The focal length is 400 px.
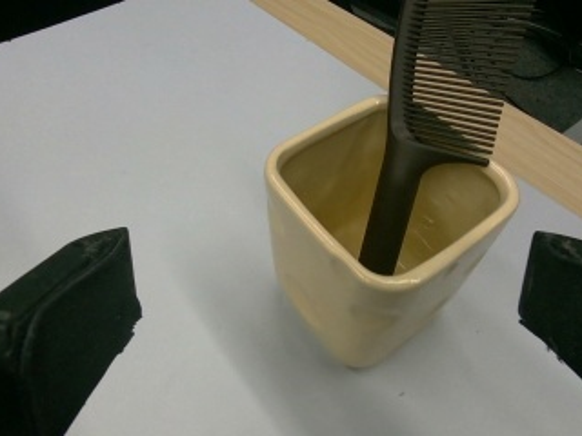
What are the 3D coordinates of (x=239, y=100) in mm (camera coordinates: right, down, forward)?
(-46, -105, 353)

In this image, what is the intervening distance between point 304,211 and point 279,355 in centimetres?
11.3

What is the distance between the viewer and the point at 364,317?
0.491 feet

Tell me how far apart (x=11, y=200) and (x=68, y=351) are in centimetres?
29.0

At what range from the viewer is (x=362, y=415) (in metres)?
0.205

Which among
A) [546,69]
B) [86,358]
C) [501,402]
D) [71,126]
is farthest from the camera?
[546,69]

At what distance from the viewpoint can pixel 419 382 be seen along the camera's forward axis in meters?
0.213

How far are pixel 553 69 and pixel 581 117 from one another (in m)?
0.247

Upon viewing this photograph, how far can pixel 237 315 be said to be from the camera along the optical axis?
23.9 cm

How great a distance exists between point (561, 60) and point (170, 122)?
1.612m

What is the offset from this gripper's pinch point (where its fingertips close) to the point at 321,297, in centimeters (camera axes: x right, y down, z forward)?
(0.4, 2.8, 5.9)

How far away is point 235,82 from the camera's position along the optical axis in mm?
367

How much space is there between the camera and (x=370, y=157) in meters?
0.210

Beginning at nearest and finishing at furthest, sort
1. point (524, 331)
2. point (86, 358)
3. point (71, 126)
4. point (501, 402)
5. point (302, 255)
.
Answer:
point (86, 358) < point (302, 255) < point (501, 402) < point (524, 331) < point (71, 126)

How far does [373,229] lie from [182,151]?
19.0 centimetres

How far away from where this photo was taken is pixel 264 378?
0.712 feet

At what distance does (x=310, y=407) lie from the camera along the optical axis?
20.8cm

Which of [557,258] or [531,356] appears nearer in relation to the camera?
[557,258]

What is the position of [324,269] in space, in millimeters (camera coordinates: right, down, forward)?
(13, 19, 149)

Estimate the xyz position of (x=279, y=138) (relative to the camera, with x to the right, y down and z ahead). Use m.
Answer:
(-0.010, -0.065, 0.323)

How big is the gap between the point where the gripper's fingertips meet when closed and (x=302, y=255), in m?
0.052

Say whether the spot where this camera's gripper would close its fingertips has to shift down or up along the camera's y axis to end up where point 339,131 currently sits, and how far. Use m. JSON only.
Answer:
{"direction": "up", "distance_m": 0.046}

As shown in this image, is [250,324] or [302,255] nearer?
[302,255]

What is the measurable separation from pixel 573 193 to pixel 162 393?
329mm

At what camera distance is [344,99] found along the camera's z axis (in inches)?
13.78

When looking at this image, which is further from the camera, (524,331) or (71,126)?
(71,126)

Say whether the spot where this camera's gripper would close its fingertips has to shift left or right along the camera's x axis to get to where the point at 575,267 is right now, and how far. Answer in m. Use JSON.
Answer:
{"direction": "right", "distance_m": 0.045}
